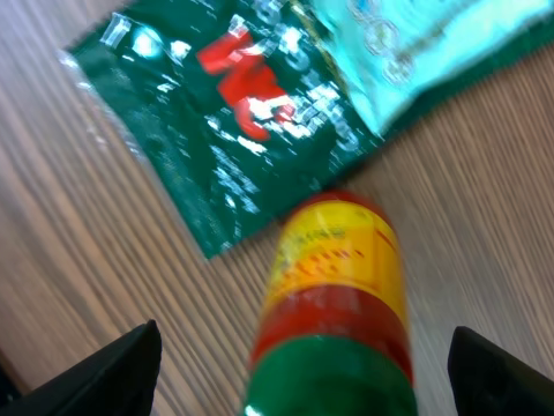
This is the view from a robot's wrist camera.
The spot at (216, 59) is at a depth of 197 millimetres.
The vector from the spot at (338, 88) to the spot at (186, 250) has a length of 136 millimetres.
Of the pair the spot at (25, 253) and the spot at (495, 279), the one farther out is the spot at (25, 253).
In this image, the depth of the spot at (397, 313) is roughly 111 millimetres.
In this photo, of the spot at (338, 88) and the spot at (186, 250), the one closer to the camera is the spot at (338, 88).
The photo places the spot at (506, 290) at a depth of 210 millimetres.
